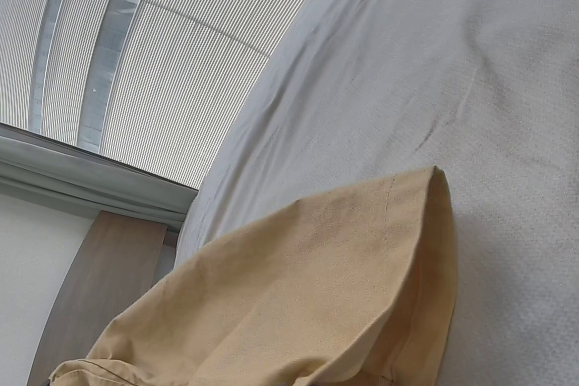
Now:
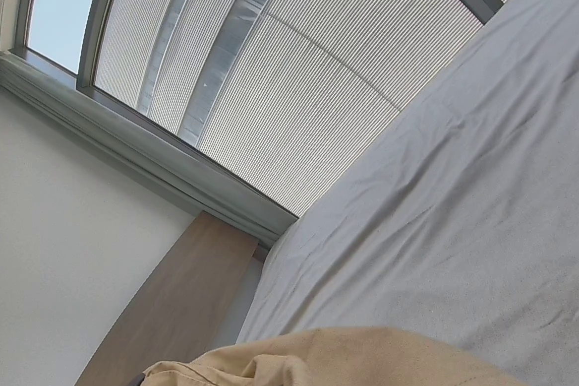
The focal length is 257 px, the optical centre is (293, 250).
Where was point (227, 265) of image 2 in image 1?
[138, 259]
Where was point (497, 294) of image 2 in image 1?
[357, 145]
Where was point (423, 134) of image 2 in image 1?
[287, 57]
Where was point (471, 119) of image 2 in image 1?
[324, 21]
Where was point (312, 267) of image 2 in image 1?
[207, 226]
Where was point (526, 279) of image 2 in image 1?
[384, 112]
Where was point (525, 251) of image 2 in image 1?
[378, 88]
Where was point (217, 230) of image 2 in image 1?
[121, 226]
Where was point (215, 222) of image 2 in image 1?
[117, 218]
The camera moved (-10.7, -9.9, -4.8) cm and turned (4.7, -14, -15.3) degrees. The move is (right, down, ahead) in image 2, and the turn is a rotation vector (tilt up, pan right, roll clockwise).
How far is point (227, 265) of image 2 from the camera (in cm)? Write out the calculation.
In image 1: (138, 259)
Lens distortion: too large to triangulate
Depth ≈ 134.4 cm
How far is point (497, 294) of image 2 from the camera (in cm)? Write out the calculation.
In image 1: (357, 145)
Lens distortion: too large to triangulate
Depth ≈ 23.9 cm
